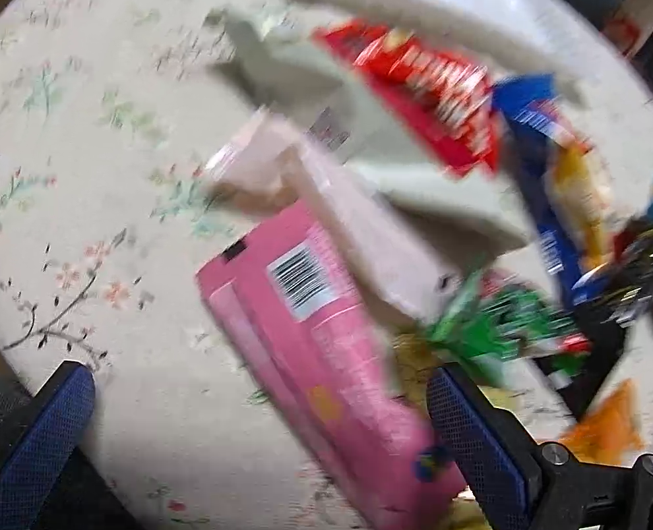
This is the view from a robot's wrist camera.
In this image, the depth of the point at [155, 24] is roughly 20.3 cm.
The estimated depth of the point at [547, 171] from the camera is 19.7 cm.
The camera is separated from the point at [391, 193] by 17.1 cm.
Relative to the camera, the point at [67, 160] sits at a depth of 15.3 cm.
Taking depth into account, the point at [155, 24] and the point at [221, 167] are 13.0 cm apart.
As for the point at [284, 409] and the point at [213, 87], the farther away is the point at [213, 87].
